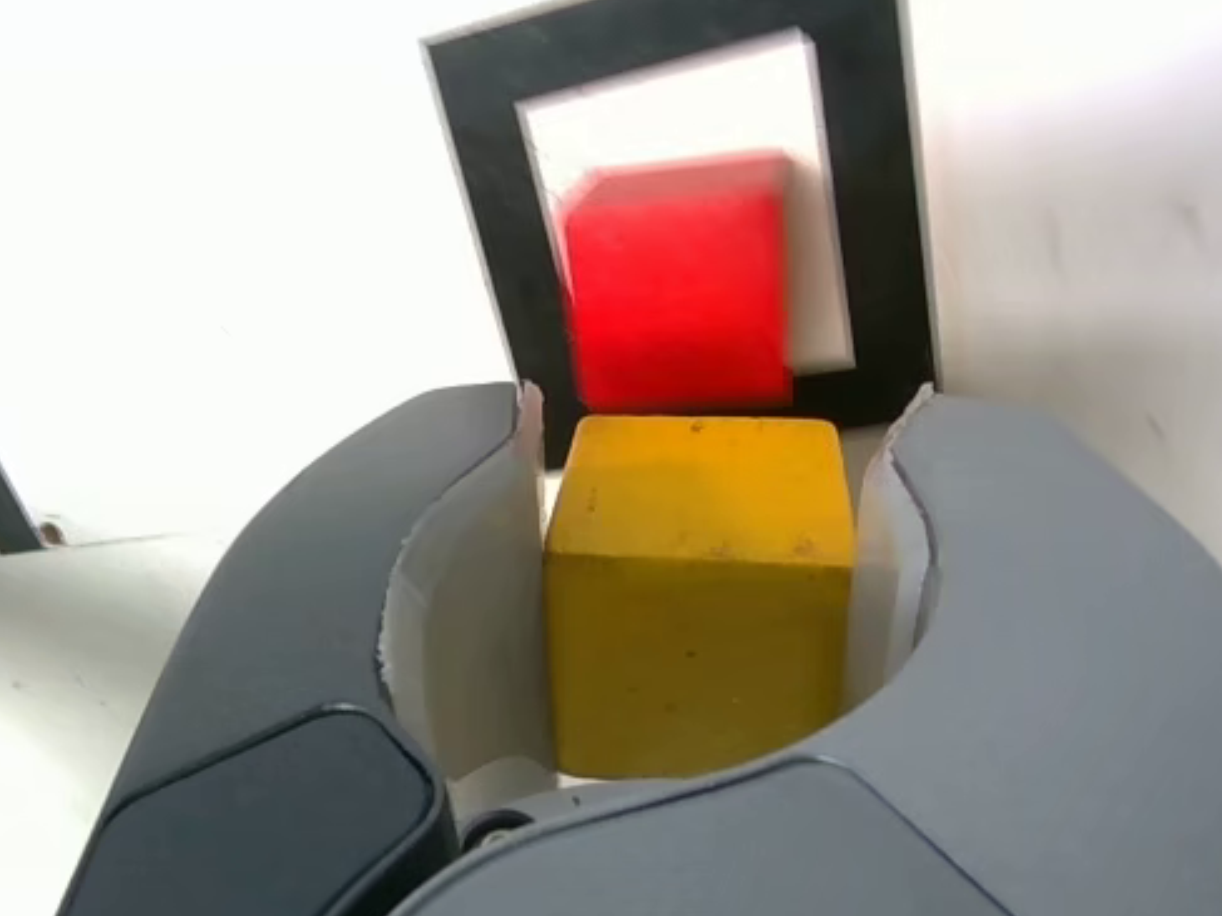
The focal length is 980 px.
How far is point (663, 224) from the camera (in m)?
0.180
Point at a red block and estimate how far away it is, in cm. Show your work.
Pixel: (673, 247)
Opposite edges: (568, 291), (783, 278)
Size in the image = sqrt((783 - 568)^2 + (291 - 278)^2) = 215 px
Physical size ≈ 4.0 cm
Depth = focal length * physical size / size in the image = 980 * 4.0 / 215 = 18.2 cm
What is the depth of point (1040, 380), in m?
0.214
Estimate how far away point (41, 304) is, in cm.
26.8
